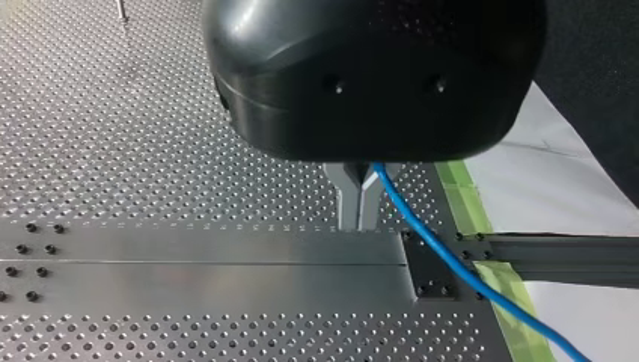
Between the point at x=600, y=65 and the point at x=157, y=30, how far is it, in mm? Answer: ~837 millimetres.
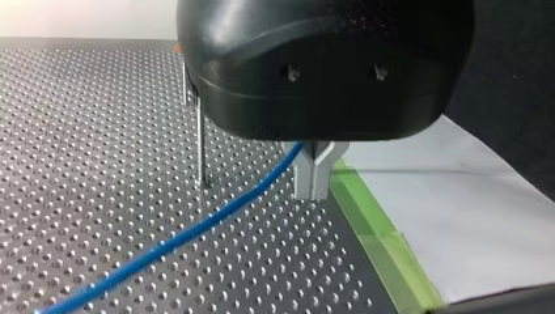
Between the point at x=278, y=148 and the point at x=397, y=293, how far is it, in mm? Answer: ~253 millimetres.
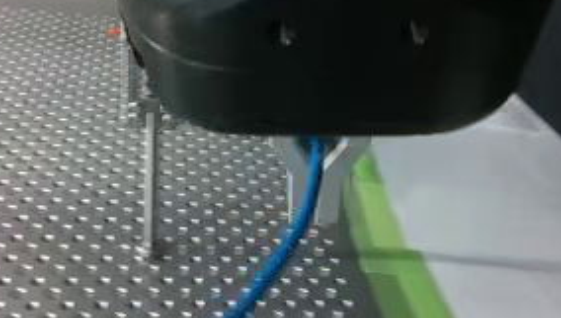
Between the point at x=10, y=295 and the point at x=494, y=249, how far is it, in mm? Answer: ~357 millimetres.
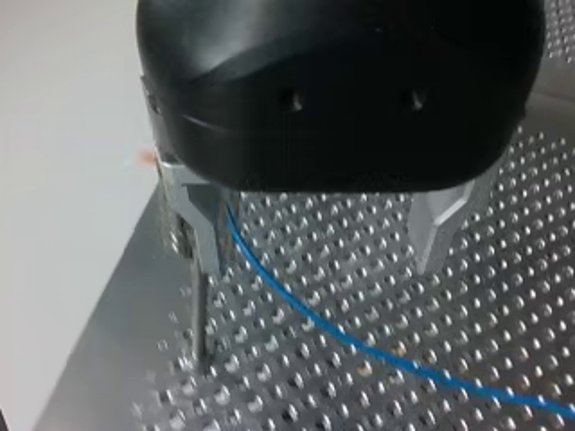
Between the point at x=266, y=313 and the point at x=333, y=365, how far is it, in mm? Answer: ~54 millimetres.
